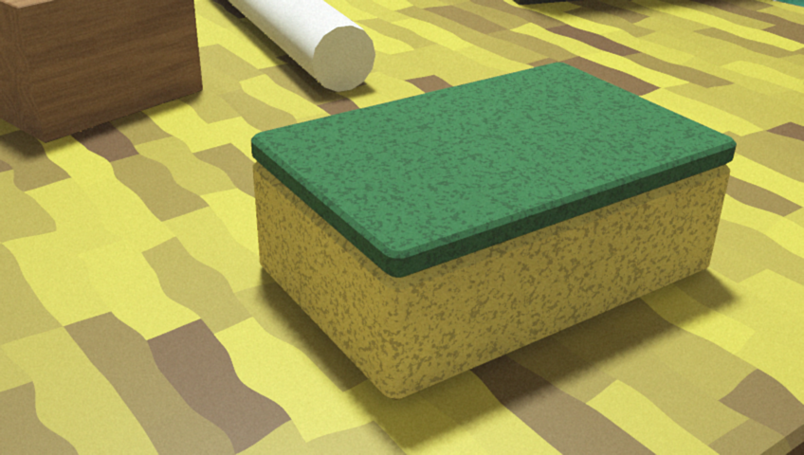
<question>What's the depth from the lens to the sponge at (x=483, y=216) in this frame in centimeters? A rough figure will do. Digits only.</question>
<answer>18</answer>
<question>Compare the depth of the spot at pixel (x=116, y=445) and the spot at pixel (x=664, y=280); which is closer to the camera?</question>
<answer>spot at pixel (x=116, y=445)</answer>
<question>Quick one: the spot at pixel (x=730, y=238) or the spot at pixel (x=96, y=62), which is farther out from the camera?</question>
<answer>spot at pixel (x=96, y=62)</answer>
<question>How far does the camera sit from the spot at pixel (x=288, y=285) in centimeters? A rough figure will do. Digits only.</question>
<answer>22</answer>
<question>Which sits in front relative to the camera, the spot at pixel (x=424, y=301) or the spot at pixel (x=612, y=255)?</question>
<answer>spot at pixel (x=424, y=301)</answer>
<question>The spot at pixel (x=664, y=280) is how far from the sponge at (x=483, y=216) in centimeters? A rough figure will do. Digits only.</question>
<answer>7</answer>
